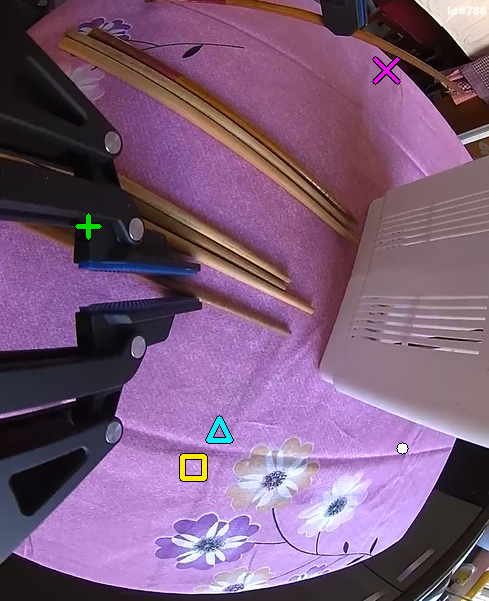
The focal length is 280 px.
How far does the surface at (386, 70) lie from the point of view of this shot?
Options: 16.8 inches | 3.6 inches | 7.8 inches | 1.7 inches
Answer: 7.8 inches
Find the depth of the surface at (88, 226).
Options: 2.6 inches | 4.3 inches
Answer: 2.6 inches
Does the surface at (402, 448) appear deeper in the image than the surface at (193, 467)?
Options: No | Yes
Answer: Yes
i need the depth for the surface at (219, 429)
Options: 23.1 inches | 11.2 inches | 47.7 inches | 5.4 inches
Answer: 5.4 inches
